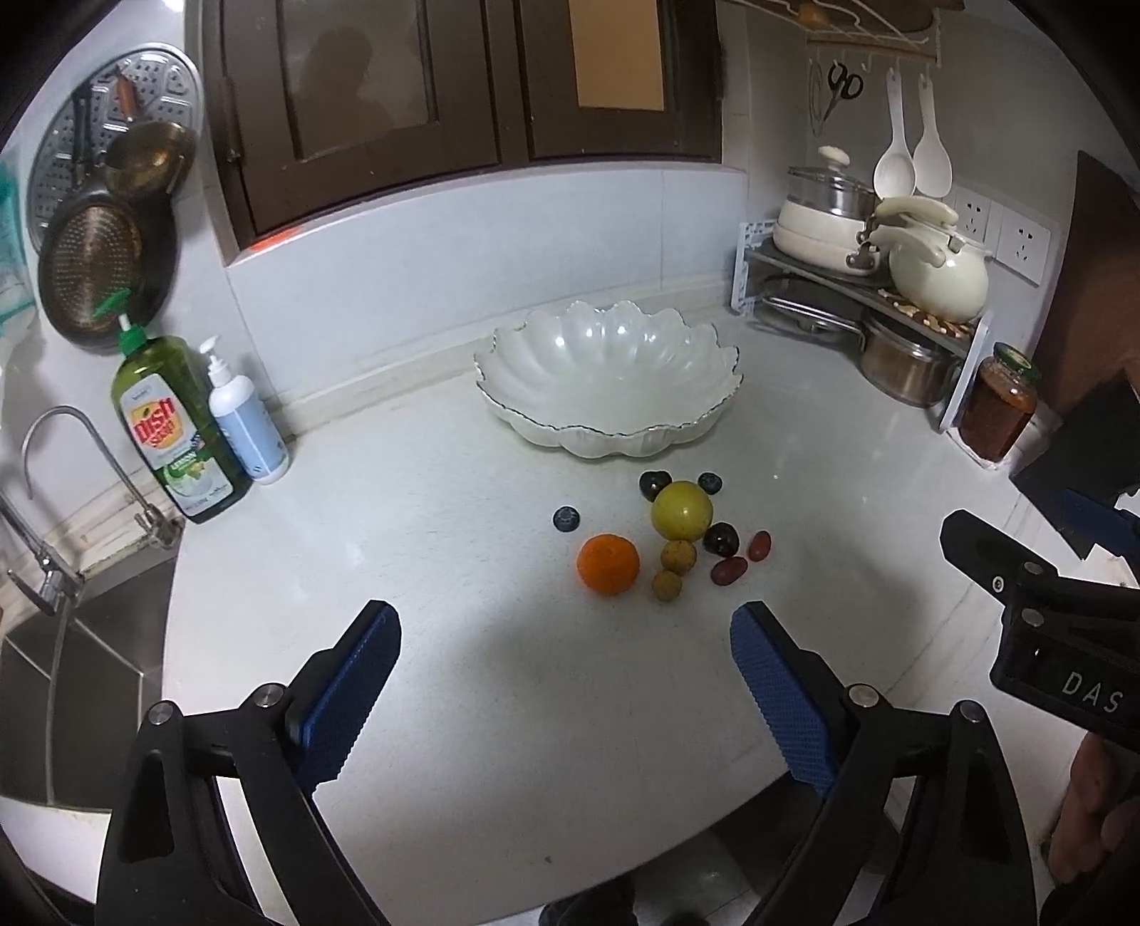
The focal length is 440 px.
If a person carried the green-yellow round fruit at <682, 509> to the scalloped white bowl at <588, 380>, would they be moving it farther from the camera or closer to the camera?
farther

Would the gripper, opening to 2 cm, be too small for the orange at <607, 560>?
Yes

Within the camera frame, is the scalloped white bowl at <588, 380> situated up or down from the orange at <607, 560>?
up

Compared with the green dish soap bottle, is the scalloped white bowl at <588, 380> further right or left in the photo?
right

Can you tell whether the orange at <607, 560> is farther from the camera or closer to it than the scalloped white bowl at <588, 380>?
closer

